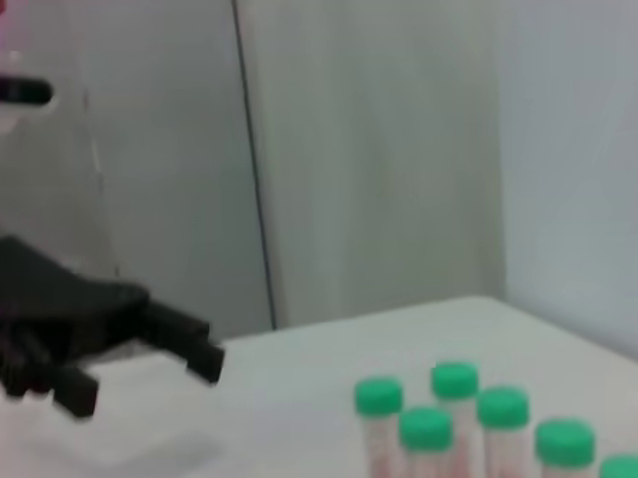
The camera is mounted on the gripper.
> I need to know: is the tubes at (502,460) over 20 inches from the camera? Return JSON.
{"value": false}
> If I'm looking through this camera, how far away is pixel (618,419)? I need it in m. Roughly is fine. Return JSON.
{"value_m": 0.60}
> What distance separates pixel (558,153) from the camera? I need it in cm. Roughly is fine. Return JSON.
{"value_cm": 74}
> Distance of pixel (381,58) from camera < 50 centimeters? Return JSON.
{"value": false}
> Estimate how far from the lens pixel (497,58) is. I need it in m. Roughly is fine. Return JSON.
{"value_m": 0.80}
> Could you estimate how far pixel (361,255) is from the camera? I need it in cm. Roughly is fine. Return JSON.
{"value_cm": 133}
